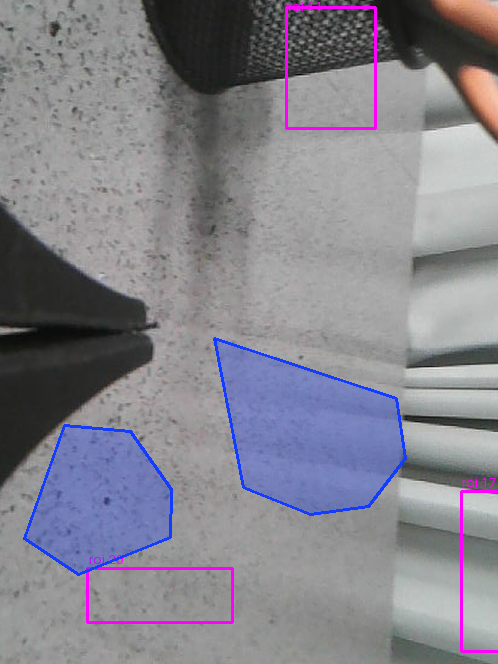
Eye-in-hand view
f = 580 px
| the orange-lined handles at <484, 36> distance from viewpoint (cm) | 17 |
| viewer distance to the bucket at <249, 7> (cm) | 21 |
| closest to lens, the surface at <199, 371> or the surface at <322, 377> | surface at <199, 371> |
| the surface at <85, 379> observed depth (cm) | 9 |
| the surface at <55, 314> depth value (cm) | 8 |
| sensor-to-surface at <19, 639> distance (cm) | 19 |
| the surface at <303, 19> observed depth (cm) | 21 |
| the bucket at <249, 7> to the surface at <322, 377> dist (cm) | 25 |
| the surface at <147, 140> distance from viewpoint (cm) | 23 |
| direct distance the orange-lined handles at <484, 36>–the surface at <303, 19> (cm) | 7 |
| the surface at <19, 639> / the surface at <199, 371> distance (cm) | 12 |
